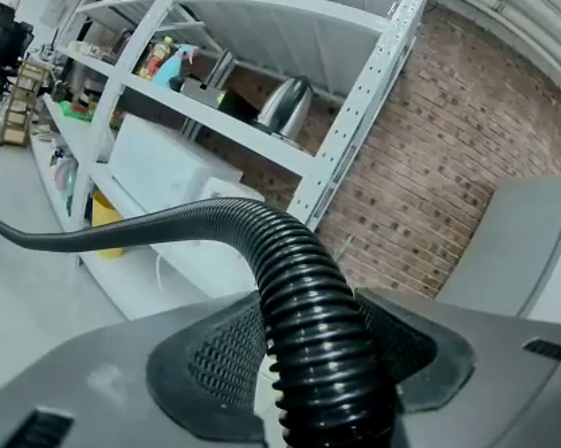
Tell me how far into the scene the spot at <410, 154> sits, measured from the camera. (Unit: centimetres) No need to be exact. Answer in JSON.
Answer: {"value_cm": 91}
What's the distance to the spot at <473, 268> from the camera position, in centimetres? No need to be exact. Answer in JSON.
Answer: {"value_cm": 73}
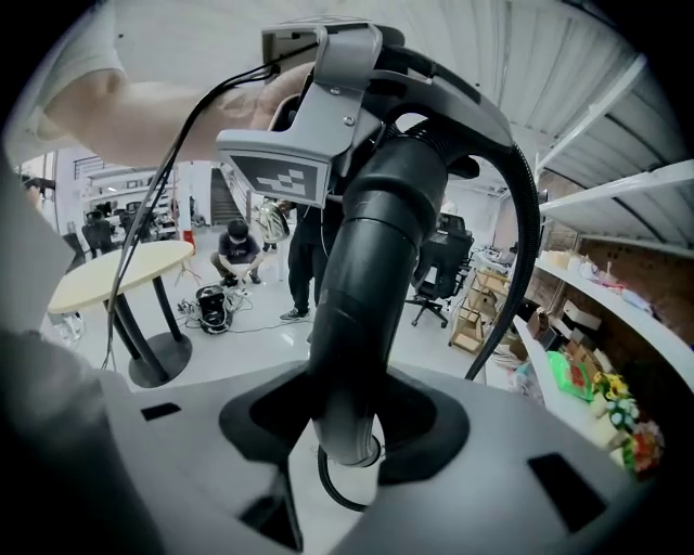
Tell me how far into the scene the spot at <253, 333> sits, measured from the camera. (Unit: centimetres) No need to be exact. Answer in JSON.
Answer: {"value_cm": 122}
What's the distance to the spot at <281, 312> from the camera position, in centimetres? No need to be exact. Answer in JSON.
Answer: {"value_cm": 153}
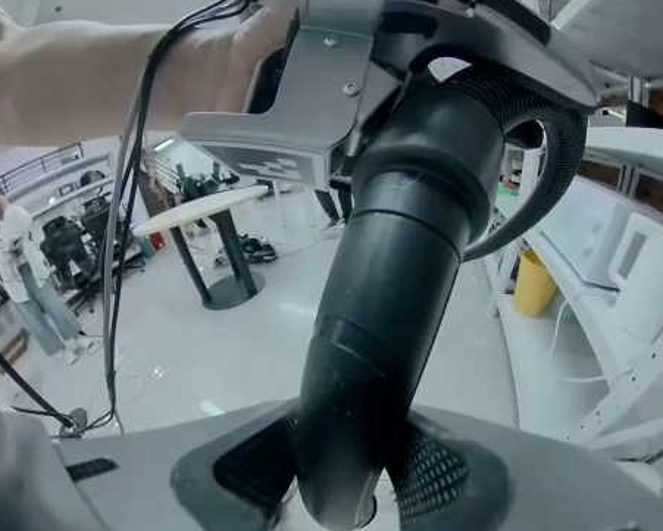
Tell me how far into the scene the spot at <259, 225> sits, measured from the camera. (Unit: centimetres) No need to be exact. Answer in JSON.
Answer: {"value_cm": 350}
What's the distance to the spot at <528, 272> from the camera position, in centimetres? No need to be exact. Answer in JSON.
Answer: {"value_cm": 80}
